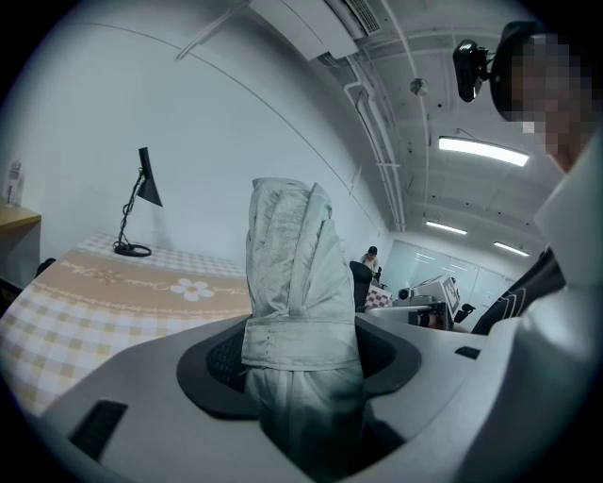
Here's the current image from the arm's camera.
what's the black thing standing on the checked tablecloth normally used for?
It's a desk lamp, used to light up a work surface.
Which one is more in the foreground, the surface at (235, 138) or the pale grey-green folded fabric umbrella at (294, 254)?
The pale grey-green folded fabric umbrella at (294, 254).
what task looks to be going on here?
handling a folded fabric item with a gripper
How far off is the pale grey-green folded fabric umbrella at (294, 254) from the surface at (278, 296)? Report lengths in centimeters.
3.1 cm.
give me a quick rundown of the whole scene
Fisheye view of a white-walled room with ceiling lights and exposed pipes. A pale grey-green folded fabric item stands up in the middle, in front of the gripper, with a table covered in a checked, flowered cloth and a black lamp to the left. Someone is close by on the right with their face pixelated, and another person is further back.
